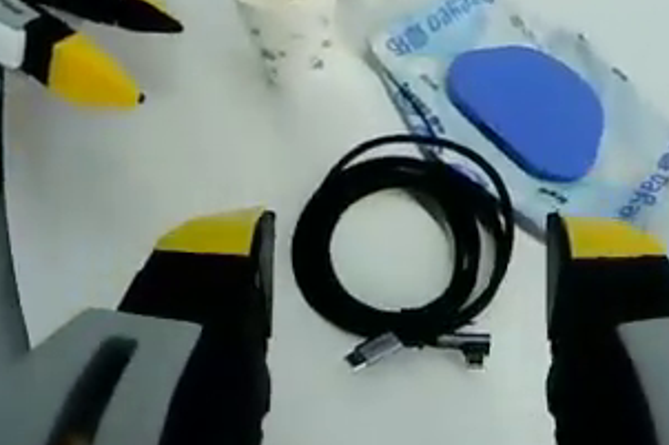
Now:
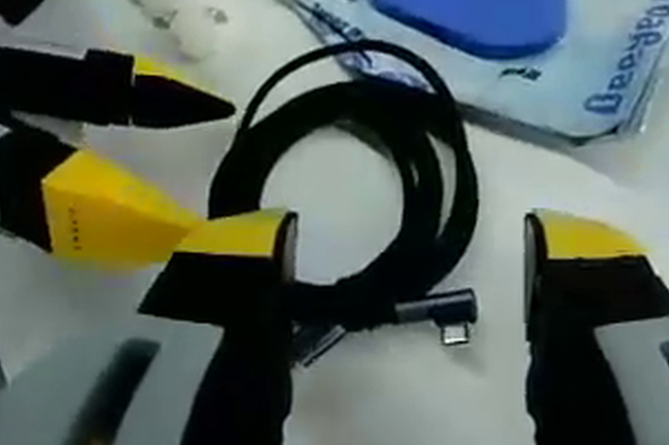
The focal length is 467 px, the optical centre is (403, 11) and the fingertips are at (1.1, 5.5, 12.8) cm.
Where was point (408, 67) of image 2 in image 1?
[475, 166]
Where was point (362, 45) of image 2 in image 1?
[442, 142]
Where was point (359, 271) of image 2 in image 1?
[417, 307]
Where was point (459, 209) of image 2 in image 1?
[494, 282]
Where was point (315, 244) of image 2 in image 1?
[378, 280]
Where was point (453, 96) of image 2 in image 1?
[502, 198]
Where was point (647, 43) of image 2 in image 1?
[645, 201]
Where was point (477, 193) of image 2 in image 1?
[504, 274]
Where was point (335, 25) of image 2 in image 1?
[420, 108]
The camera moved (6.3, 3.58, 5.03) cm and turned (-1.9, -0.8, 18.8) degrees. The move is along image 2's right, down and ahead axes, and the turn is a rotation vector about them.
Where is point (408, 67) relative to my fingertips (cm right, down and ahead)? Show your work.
Match in image 1: (475, 166)
Lens distortion: small
Corrected for the turn = (475, 166) rotated by (1.9, 0.8, -18.8) degrees = (524, 118)
Disparity in x = 524 - 408 = 116 px
Pixels from centre = 524 - 403 = 121 px
Depth = (focal length * move right - pixels from centre * move ahead) / disparity = (467 * 6.3 - 121 * 5.03) / 116 = (2942.1 - 608.63) / 116 = 2333.47 / 116 = 20.1 cm
Right of the camera = (x - centre x) * depth / focal length = (408 - 403) * 20.1 / 467 = 0.2 cm
Down from the camera = (y - centre y) * depth / focal length = (67 - 11) * 20.1 / 467 = 2.4 cm
Offset = (right, down, depth) - fingertips = (0.2, 2.4, 20.1) - (1.1, 5.5, 12.8) = (-0.9, -3.1, 7.3) cm
Between the fingers? no
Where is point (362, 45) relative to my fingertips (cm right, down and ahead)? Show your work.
Match in image 1: (442, 142)
Lens distortion: small
Corrected for the turn = (442, 142) rotated by (1.9, 0.8, -18.8) degrees = (486, 106)
Disparity in x = 486 - 362 = 124 px
Pixels from centre = 486 - 403 = 83 px
Depth = (focal length * move right - pixels from centre * move ahead) / disparity = (467 * 6.3 - 83 * 5.03) / 124 = (2942.1 - 417.49) / 124 = 2524.61 / 124 = 20.4 cm
Right of the camera = (x - centre x) * depth / focal length = (362 - 403) * 20.4 / 467 = -1.8 cm
Down from the camera = (y - centre y) * depth / focal length = (45 - 11) * 20.4 / 467 = 1.5 cm
Offset = (right, down, depth) - fingertips = (-1.8, 1.5, 20.4) - (1.1, 5.5, 12.8) = (-2.9, -4.0, 7.6) cm
Between the fingers? no
